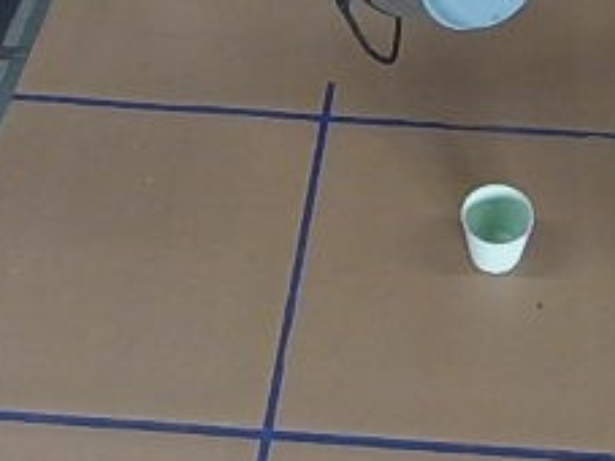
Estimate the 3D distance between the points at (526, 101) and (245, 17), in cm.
39.9
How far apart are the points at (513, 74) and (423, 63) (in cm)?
11.7
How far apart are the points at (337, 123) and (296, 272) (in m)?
0.215
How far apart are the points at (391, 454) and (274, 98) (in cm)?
48.3
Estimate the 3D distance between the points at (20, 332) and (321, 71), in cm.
47.3
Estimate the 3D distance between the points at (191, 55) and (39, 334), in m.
0.409
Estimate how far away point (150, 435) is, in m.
1.021
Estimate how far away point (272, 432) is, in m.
1.023
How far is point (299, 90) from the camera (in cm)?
127.4
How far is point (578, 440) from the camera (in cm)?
101.6
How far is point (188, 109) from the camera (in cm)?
126.0
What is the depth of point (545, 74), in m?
1.295
